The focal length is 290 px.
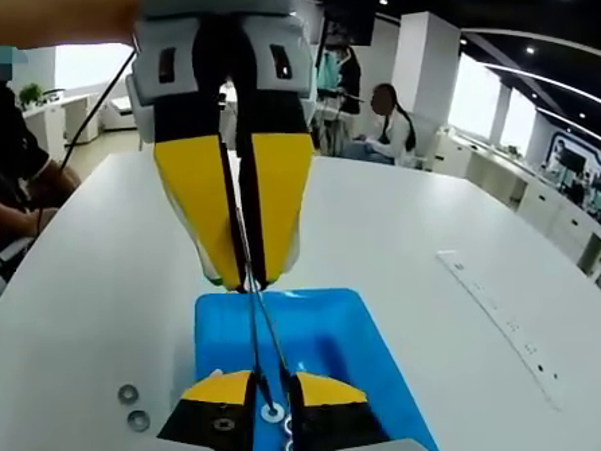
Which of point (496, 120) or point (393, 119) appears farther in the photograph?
point (496, 120)

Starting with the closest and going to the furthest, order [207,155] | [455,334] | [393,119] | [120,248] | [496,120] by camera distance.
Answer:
[207,155] → [455,334] → [120,248] → [393,119] → [496,120]

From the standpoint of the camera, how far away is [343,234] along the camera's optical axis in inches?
15.74

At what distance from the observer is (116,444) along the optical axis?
11.0cm

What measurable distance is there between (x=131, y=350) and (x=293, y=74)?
218 millimetres

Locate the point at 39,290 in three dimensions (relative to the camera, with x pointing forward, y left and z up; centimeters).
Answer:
(19.4, 26.6, -6.1)

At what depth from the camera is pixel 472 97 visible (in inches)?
160.22

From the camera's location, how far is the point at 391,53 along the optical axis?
3834 mm

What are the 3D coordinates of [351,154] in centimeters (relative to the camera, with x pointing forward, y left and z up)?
(211.0, -39.4, 54.6)

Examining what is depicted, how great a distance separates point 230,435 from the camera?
58mm

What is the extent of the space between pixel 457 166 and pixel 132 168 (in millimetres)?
3118

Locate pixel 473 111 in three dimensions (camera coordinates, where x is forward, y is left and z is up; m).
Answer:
(4.189, -3.185, 2.119)

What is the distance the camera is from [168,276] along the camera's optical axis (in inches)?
10.32

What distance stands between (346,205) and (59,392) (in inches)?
18.67

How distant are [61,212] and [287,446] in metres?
0.433

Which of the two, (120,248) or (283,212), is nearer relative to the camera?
(283,212)

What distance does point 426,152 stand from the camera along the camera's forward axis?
7.507 ft

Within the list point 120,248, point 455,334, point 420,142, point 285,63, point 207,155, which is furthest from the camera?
point 420,142

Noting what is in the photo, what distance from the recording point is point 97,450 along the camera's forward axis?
10.1cm

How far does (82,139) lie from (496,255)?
443.2 centimetres

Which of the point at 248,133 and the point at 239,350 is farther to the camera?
the point at 239,350

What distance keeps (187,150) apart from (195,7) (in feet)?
0.272

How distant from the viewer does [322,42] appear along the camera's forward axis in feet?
5.156
